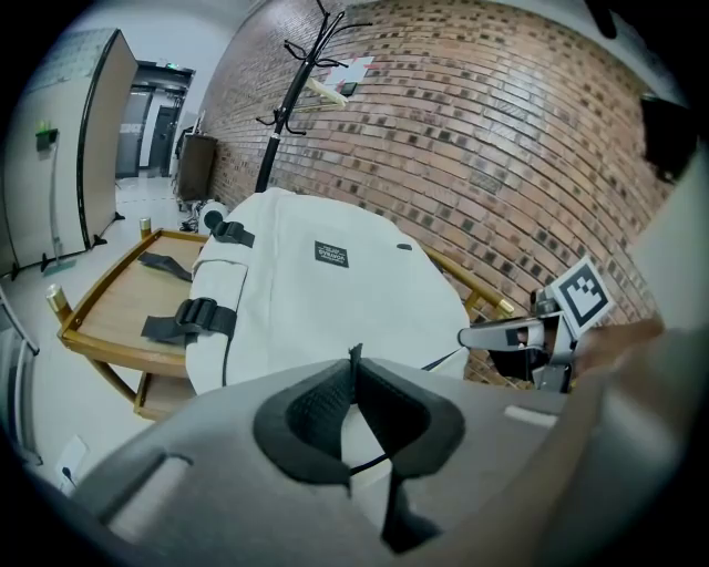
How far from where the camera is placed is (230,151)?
1.380 metres

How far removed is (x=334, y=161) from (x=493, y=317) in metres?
1.072

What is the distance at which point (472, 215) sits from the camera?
537 millimetres

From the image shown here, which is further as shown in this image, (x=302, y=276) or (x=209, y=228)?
(x=209, y=228)

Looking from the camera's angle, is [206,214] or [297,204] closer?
[297,204]

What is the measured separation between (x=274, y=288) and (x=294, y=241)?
2.62 inches

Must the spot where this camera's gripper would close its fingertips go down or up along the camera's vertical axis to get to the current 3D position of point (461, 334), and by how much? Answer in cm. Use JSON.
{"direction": "down", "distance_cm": 2.2}

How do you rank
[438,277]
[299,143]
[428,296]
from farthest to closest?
[299,143] → [438,277] → [428,296]

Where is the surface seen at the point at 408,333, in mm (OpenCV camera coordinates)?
(62, 62, 181)

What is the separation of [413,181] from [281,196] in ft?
1.910

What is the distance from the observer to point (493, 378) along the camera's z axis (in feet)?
1.941

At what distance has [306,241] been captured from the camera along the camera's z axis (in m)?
0.194

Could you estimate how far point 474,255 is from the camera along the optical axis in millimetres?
566

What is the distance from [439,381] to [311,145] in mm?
1185

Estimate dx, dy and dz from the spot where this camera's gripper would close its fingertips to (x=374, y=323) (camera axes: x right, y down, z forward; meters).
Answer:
(0.014, -0.007, 0.061)

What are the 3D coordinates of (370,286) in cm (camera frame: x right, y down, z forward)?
(2.0, 0.8, 19.8)

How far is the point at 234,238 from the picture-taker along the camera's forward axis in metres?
0.177

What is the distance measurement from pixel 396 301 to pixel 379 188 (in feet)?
2.207

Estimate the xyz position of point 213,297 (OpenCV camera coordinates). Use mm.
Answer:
(-133, 17, 130)

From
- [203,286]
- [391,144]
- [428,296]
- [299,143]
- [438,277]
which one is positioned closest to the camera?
[203,286]

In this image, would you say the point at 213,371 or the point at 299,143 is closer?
the point at 213,371

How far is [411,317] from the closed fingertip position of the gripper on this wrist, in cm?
10.8

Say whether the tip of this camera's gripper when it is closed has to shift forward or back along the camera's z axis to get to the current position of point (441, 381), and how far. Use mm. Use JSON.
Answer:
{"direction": "back", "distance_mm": 48}

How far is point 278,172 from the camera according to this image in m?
1.022

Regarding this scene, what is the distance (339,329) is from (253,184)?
1639mm

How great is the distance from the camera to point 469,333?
18.8 centimetres

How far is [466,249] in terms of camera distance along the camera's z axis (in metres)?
0.578
